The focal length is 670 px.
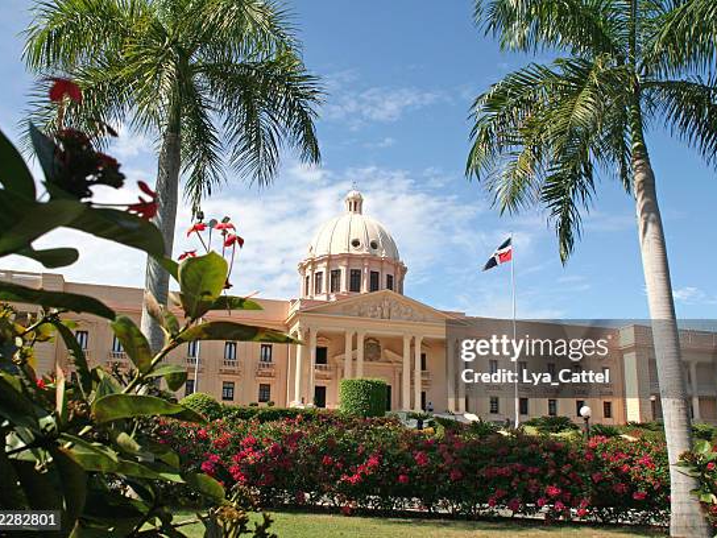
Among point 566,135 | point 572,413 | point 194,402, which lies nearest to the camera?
point 566,135

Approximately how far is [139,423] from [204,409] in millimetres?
19963

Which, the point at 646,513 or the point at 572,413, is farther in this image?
the point at 572,413

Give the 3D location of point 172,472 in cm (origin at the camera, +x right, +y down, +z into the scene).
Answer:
(-36, 39, 131)

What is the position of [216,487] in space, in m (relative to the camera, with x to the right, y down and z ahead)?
(-0.30, 0.46, 1.44)

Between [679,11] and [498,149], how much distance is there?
2.80 meters

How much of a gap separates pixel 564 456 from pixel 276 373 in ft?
130

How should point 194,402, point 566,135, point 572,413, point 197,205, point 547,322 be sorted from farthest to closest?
point 572,413 → point 194,402 → point 547,322 → point 197,205 → point 566,135

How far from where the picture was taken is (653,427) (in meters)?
30.9

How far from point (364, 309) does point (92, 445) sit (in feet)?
150

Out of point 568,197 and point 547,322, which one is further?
point 547,322

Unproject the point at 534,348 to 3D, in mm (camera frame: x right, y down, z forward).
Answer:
(3906, 1771, 14888)

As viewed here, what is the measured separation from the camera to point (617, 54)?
9253 millimetres

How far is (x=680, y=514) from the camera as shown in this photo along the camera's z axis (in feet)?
24.4

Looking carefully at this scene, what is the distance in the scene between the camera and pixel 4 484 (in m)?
1.10

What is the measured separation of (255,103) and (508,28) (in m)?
3.78

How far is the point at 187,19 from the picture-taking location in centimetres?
864

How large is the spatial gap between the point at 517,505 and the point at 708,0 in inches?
263

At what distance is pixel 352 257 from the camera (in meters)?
53.1

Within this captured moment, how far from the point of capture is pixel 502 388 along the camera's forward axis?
43.0 metres

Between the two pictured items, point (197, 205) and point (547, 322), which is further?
point (547, 322)

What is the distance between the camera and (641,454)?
9.38 metres

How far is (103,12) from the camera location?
8.74m
